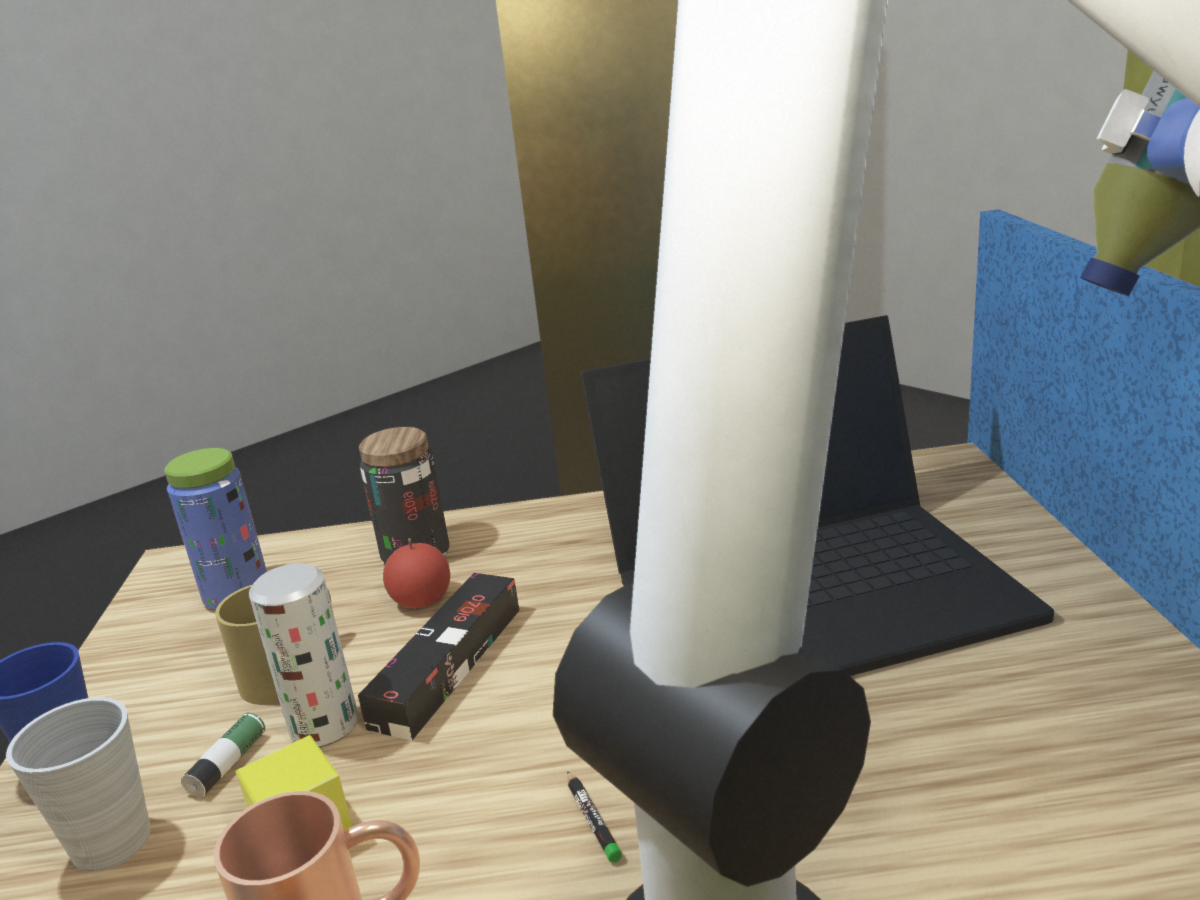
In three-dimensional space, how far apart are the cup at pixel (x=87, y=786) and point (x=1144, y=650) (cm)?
75.0
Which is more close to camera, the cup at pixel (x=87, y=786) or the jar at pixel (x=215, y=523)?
cup
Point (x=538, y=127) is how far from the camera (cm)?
178.2
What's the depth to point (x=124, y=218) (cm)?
278.5
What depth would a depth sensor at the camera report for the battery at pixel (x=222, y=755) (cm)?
72.4
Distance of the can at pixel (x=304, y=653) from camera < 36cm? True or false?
false
